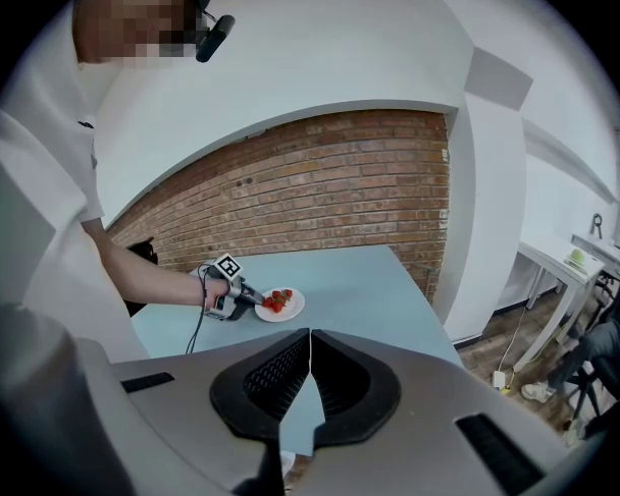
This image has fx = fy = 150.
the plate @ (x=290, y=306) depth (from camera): 46.3 cm
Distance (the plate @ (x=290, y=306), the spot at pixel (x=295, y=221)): 50.0 cm
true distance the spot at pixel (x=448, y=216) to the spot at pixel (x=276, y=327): 98.5 cm
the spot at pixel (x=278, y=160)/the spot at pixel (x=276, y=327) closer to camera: The spot at pixel (x=276, y=327)
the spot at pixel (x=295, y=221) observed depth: 84.0 cm
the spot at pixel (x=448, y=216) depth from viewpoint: 67.7 cm
